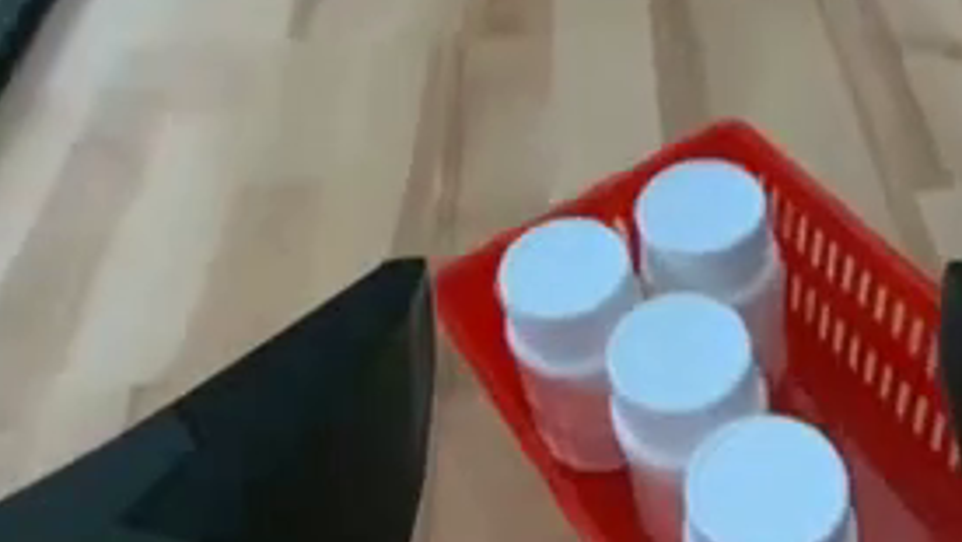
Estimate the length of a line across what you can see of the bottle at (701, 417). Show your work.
Physical size ~ 3.6 cm
Endpoints: (621, 441), (765, 399)
Apparent size = sqrt((765 - 621)**2 + (441 - 399)**2) = 150 px
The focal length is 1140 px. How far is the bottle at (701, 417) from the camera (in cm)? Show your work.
Distance = focal length * physical size / apparent size = 1140 * 3.6 / 150 = 27.4 cm
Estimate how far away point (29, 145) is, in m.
0.508
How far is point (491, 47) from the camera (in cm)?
50.7
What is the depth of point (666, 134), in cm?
44.5
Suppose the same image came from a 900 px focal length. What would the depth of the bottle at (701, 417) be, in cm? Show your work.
Distance = focal length * physical size / apparent size = 900 * 3.6 / 150 = 21.6 cm
